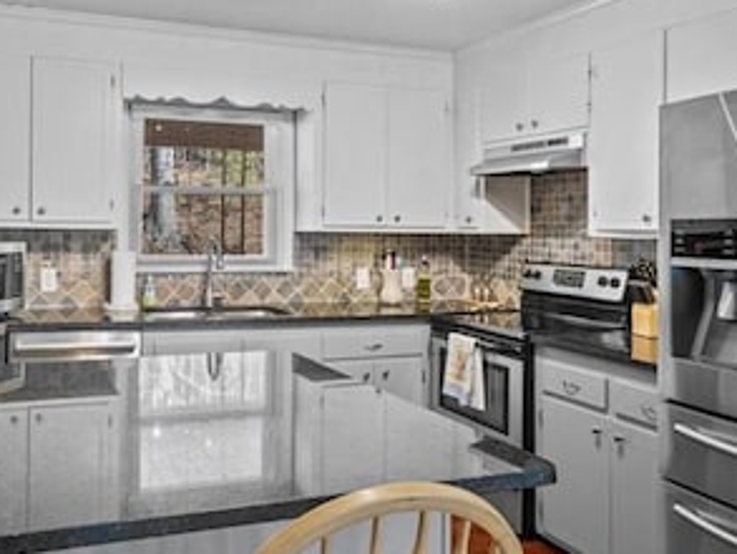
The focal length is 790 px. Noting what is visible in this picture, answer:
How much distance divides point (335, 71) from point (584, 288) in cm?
170

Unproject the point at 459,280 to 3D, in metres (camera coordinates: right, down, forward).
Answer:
(0.53, 0.01, 4.93)

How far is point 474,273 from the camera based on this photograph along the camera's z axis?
4.95 meters

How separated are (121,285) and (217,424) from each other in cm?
249

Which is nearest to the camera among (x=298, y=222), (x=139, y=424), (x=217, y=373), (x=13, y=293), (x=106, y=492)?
(x=106, y=492)

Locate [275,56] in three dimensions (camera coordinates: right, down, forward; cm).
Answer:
(-50, -117, 410)

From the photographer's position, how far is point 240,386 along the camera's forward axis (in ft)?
6.27

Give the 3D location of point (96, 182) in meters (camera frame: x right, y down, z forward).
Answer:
(-1.33, -0.46, 3.69)

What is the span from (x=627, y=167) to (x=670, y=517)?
147 centimetres

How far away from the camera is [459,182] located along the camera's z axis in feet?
14.8

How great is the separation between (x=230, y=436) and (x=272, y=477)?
0.78 ft

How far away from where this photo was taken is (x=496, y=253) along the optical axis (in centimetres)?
477

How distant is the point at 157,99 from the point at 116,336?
124 centimetres

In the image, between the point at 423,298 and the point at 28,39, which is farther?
the point at 423,298

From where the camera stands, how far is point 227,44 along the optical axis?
397 cm

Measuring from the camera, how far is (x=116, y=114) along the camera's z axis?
12.2 feet

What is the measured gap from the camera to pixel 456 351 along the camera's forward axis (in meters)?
3.78

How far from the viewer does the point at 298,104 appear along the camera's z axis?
4179mm

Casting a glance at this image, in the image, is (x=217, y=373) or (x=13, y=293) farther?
(x=13, y=293)

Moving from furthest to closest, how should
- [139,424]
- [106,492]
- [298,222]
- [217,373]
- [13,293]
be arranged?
[298,222] > [13,293] > [217,373] > [139,424] > [106,492]

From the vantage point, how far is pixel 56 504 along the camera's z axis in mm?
1095

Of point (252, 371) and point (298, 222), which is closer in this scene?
point (252, 371)

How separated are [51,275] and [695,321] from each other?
288 cm
